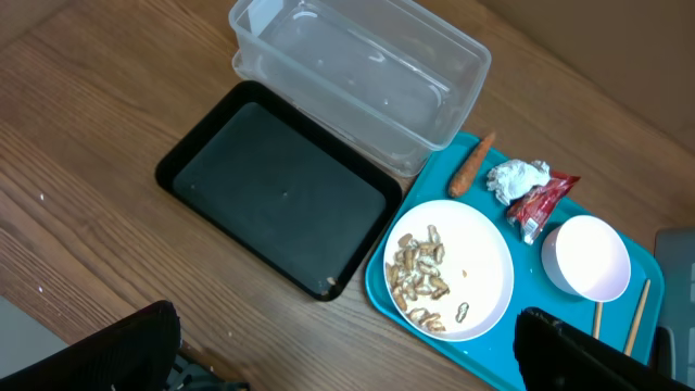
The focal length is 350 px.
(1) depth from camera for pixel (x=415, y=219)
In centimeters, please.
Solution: 49.1 centimeters.
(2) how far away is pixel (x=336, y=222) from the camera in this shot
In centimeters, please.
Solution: The camera is 47.7 centimeters from pixel (x=336, y=222).
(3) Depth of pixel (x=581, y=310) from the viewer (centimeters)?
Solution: 51.4 centimeters, roughly.
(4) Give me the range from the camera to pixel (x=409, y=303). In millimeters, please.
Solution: Approximately 455 millimeters.
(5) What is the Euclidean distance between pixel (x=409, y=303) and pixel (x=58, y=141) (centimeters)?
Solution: That's roughly 49.0 centimeters.
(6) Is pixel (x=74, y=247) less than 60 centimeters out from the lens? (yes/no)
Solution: Yes
